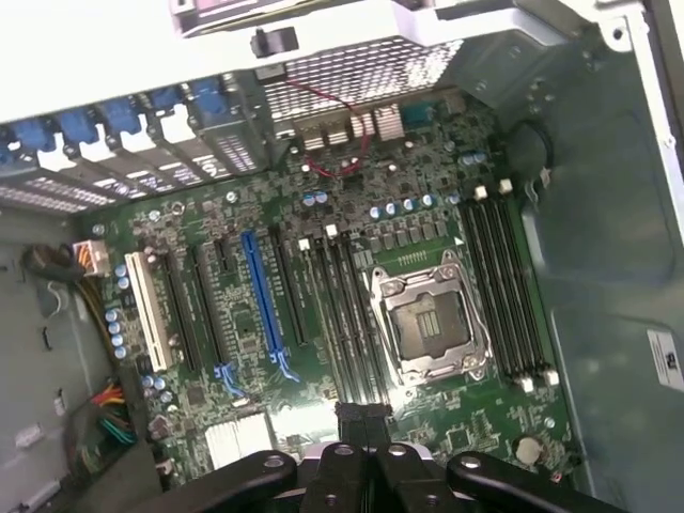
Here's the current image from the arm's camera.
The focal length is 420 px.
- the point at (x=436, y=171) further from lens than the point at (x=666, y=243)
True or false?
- True
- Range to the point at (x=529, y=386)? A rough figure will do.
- 31cm
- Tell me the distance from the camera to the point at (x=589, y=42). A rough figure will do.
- 19cm
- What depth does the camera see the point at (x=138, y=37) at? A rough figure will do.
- 32cm
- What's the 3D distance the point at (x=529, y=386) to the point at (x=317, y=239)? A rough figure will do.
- 19cm
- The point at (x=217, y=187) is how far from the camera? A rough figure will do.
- 32cm
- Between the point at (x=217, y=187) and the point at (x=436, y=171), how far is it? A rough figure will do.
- 17cm
